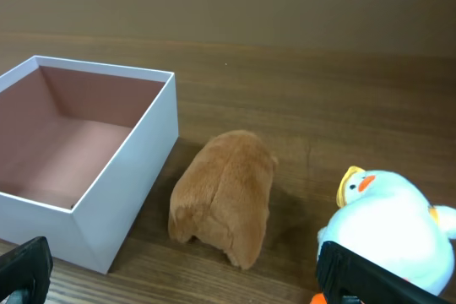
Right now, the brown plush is 10cm from the gripper tips.
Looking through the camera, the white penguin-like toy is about 17cm away.
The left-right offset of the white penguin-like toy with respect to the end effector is 12cm right.
